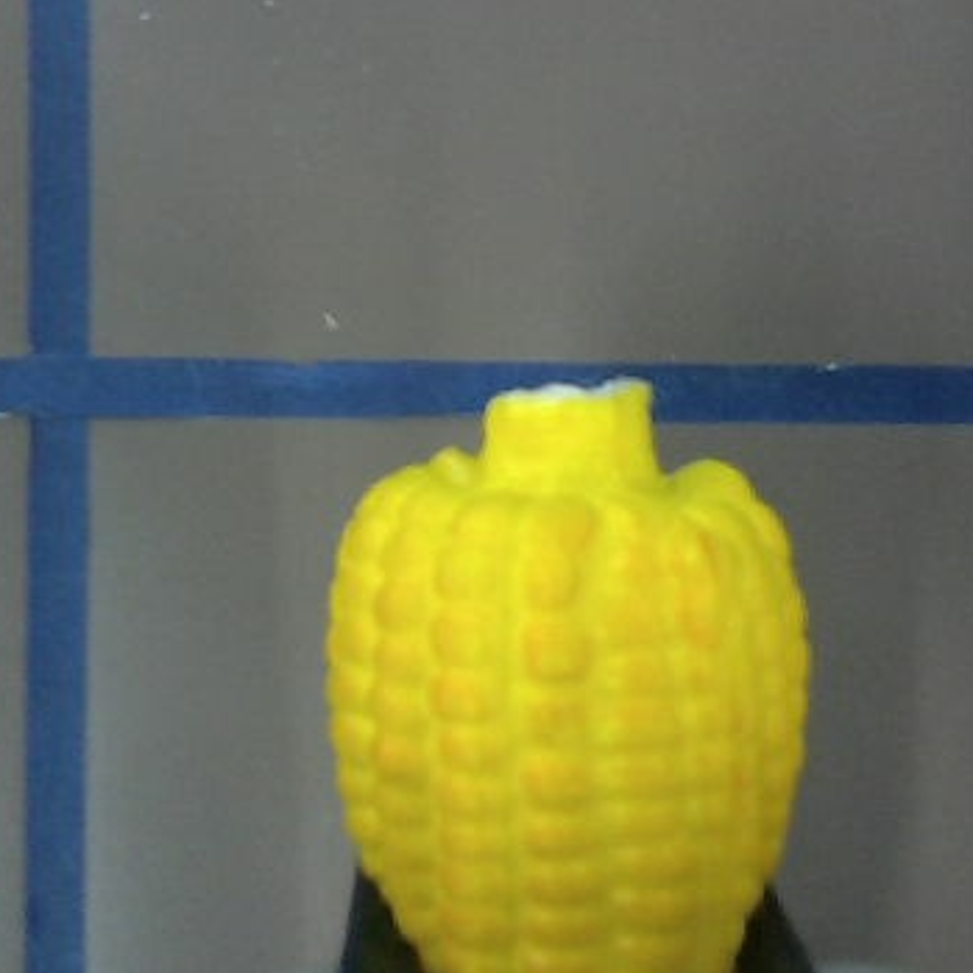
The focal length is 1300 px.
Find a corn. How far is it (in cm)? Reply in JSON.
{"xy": [572, 659], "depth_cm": 12.3}
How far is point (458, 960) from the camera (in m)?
0.129
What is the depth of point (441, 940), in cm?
13.0
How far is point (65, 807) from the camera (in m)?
0.213
